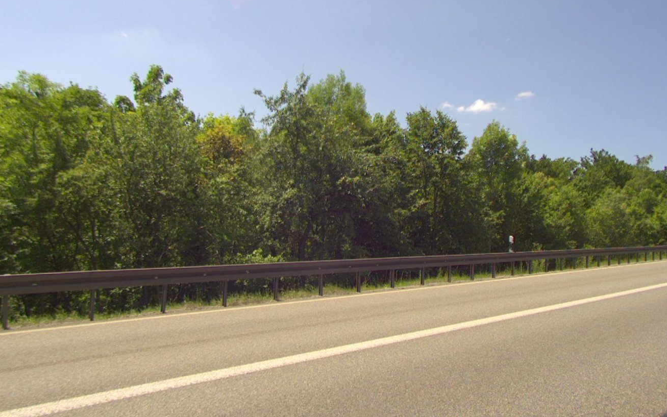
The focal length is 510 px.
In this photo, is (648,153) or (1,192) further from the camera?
(648,153)

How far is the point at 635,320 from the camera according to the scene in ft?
28.9

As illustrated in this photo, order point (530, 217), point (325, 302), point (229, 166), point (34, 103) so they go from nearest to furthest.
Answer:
point (325, 302) → point (34, 103) → point (229, 166) → point (530, 217)

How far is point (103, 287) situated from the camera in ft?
28.0

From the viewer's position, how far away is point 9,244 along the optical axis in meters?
15.5

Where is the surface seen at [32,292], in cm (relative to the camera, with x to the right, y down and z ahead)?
(-474, 127, 781)

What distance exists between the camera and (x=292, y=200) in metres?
18.9

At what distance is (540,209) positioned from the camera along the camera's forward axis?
34851 millimetres

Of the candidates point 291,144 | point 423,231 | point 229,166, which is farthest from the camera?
point 423,231

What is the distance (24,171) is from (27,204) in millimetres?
1006

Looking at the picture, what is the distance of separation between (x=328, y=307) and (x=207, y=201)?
10273mm

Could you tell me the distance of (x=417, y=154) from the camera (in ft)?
87.1

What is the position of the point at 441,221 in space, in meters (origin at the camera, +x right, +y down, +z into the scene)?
(5.72, 0.69, 26.98)

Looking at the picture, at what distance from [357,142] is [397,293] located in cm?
1232

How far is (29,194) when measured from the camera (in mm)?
16588

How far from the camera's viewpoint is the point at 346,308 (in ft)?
31.5

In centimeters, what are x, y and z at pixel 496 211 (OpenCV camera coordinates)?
(949, 17, 2985)

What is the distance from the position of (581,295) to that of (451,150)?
16.0 meters

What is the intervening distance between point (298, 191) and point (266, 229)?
4.40 m

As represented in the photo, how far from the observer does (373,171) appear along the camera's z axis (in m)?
19.6

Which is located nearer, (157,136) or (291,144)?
(157,136)

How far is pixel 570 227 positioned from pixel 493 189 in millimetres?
7548

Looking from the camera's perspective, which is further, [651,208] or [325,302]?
[651,208]
